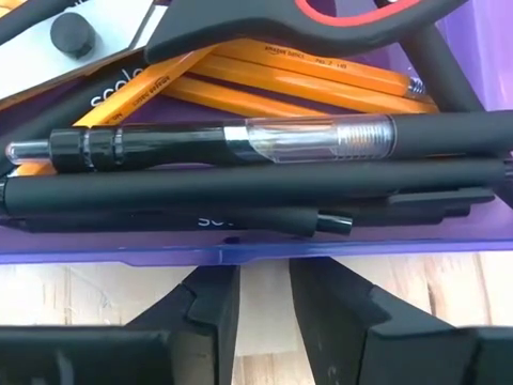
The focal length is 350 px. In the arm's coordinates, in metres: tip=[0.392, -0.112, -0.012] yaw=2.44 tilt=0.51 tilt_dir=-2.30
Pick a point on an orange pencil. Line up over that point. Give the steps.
Orange pencil: pixel (279, 80)
Spot straight below the gripper: (266, 253)
Offset right in the picture ≈ 0.002 m
Offset up in the picture ≈ 0.052 m
Picture right, in the arm's axes = (cos(yaw), sin(yaw)) = (cos(2.44), sin(2.44)) = (-0.764, 0.645)
Picture up, in the arm's axes = (-sin(yaw), cos(yaw)) = (-0.645, -0.764)
Move = offset right * picture right + offset up * picture up = 0.002 * (-0.764, 0.645) + 0.052 * (-0.645, -0.764) = (-0.035, -0.038) m
Target = tip + move = (0.392, -0.112) + (-0.035, -0.038) = (0.357, -0.150) m
Length of the move = sqrt((-0.035)^2 + (-0.038)^2) = 0.052 m
Lined up before the move (within 0.02 m)? 0.052 >= 0.02, so no
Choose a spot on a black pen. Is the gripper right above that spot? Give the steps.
Black pen: pixel (317, 185)
Spot straight below the gripper: (266, 253)
Offset right in the picture ≈ 0.009 m
Offset up in the picture ≈ 0.017 m
Picture right, in the arm's axes = (cos(yaw), sin(yaw)) = (cos(2.44), sin(2.44)) = (-0.764, 0.645)
Picture up, in the arm's axes = (-sin(yaw), cos(yaw)) = (-0.645, -0.764)
Move = offset right * picture right + offset up * picture up = 0.009 * (-0.764, 0.645) + 0.017 * (-0.645, -0.764) = (-0.018, -0.007) m
Target = tip + move = (0.392, -0.112) + (-0.018, -0.007) = (0.374, -0.119) m
Length of the move = sqrt((-0.018)^2 + (-0.007)^2) = 0.019 m
Lined up (within 0.02 m)? 0.019 < 0.02, so yes
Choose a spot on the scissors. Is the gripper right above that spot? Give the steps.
Scissors: pixel (100, 30)
Spot straight below the gripper: (266, 253)
Offset right in the picture ≈ -0.044 m
Offset up in the picture ≈ 0.053 m
Picture right, in the arm's axes = (cos(yaw), sin(yaw)) = (cos(2.44), sin(2.44)) = (-0.764, 0.645)
Picture up, in the arm's axes = (-sin(yaw), cos(yaw)) = (-0.645, -0.764)
Move = offset right * picture right + offset up * picture up = -0.044 * (-0.764, 0.645) + 0.053 * (-0.645, -0.764) = (-0.001, -0.069) m
Target = tip + move = (0.392, -0.112) + (-0.001, -0.069) = (0.391, -0.181) m
Length of the move = sqrt((-0.001)^2 + (-0.069)^2) = 0.069 m
Lined up (within 0.02 m)? 0.069 >= 0.02, so no
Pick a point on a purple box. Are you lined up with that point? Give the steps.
Purple box: pixel (498, 31)
Spot straight below the gripper: (266, 253)
Offset right in the picture ≈ 0.085 m
Offset up in the picture ≈ 0.081 m
Picture right, in the arm's axes = (cos(yaw), sin(yaw)) = (cos(2.44), sin(2.44)) = (-0.764, 0.645)
Picture up, in the arm's axes = (-sin(yaw), cos(yaw)) = (-0.645, -0.764)
Move = offset right * picture right + offset up * picture up = 0.085 * (-0.764, 0.645) + 0.081 * (-0.645, -0.764) = (-0.117, -0.007) m
Target = tip + move = (0.392, -0.112) + (-0.117, -0.007) = (0.275, -0.119) m
Length of the move = sqrt((-0.117)^2 + (-0.007)^2) = 0.117 m
Lined up (within 0.02 m)? 0.117 >= 0.02, so no
